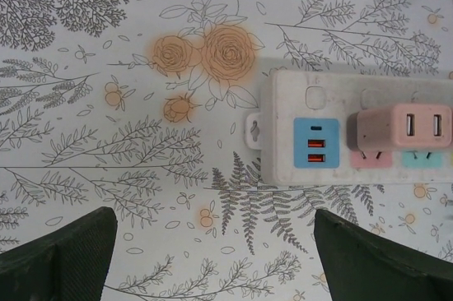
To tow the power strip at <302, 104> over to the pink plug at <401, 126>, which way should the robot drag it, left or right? right
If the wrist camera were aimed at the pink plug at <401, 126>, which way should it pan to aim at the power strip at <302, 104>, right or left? left
